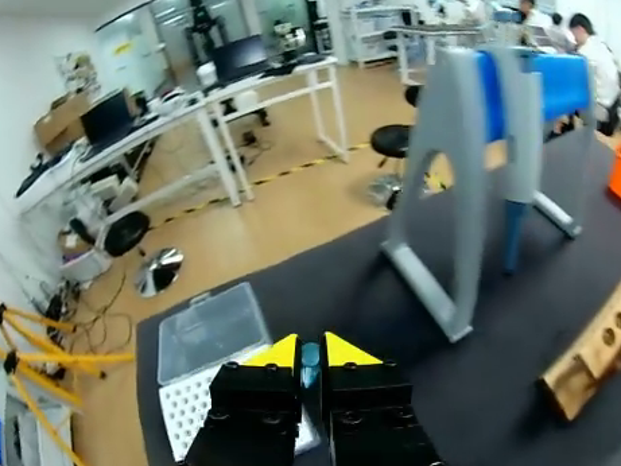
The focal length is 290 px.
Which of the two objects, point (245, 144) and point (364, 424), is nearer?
point (364, 424)

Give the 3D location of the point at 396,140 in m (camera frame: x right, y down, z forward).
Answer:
(0.433, -0.462, 1.340)

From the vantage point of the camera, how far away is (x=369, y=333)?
0.309m

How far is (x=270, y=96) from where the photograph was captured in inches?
133.28

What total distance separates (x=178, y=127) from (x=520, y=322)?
13.870 ft

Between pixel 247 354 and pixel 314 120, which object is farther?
pixel 314 120

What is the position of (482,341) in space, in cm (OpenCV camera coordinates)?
(19.5, 12.4, 26.5)

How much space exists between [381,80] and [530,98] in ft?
12.254

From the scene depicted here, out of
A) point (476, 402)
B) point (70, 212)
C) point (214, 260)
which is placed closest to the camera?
point (476, 402)

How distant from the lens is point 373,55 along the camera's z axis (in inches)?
149.51

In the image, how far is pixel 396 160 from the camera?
1887 mm

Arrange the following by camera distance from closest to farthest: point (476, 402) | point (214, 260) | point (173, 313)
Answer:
1. point (476, 402)
2. point (173, 313)
3. point (214, 260)

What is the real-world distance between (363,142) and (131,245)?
178.5cm

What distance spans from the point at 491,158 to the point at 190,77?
510.1 cm

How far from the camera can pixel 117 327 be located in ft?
4.351

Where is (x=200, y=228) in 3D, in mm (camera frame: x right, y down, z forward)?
(-731, -30, 1800)

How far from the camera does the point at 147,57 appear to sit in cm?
390.0

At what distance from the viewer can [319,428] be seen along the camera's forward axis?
241mm

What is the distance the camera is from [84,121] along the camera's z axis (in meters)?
1.284

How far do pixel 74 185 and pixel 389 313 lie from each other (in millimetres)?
2960

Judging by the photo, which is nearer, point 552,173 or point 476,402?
point 476,402

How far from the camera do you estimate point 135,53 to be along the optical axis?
374.8 cm

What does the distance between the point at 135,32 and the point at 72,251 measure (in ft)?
14.843
